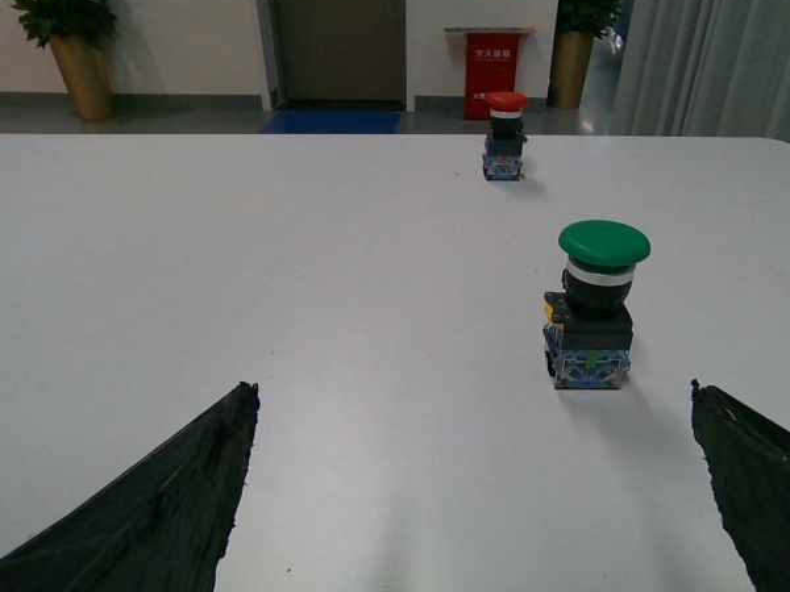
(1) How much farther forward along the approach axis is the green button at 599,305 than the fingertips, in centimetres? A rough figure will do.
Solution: 11
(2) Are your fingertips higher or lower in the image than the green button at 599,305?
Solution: lower
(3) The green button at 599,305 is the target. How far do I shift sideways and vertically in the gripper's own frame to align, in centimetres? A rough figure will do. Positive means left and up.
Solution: (-7, -5)
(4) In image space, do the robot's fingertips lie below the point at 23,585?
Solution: no
